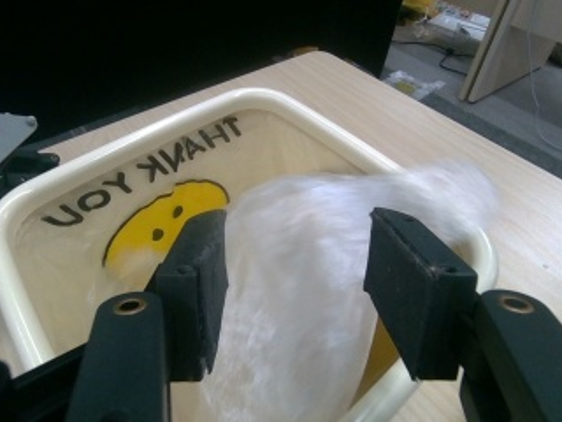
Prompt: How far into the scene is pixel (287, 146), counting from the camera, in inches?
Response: 8.6

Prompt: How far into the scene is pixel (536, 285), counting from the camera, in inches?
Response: 12.1

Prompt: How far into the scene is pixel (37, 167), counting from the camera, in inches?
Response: 11.6

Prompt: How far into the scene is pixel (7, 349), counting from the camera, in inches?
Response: 10.2

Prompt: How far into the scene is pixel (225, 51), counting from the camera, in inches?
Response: 44.1

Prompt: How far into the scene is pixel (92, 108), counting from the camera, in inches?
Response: 38.5

